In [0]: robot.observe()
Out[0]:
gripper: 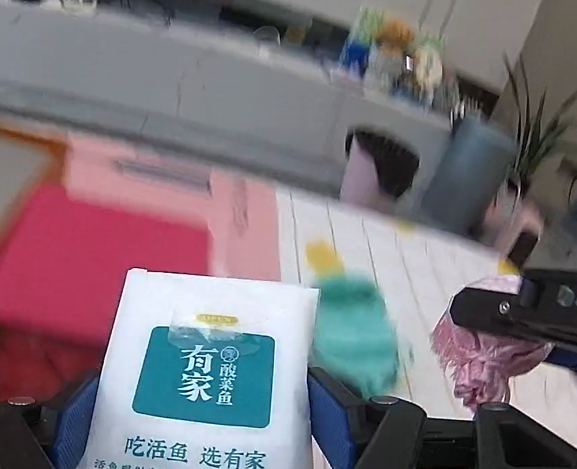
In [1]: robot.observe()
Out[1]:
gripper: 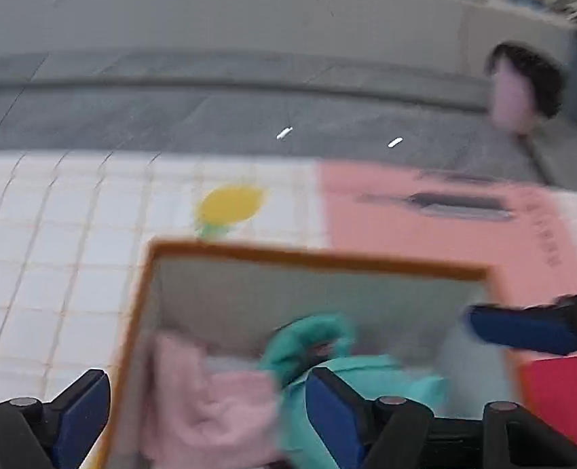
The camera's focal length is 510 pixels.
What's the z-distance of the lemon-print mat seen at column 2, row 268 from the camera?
Approx. 36.7cm.
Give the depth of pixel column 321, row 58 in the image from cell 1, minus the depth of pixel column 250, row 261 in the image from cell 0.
111.6cm.
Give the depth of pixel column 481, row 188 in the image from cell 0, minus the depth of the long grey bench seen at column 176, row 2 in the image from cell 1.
31.2cm.
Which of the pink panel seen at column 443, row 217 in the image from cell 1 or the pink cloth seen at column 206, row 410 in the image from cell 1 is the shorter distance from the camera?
The pink cloth.
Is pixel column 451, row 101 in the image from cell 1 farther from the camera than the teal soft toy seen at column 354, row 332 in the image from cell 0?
Yes.
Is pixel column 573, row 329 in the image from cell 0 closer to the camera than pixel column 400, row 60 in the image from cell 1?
Yes.
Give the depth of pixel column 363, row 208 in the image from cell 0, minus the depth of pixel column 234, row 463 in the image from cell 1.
136.4cm.
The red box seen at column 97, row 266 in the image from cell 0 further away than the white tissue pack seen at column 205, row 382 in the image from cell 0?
Yes.
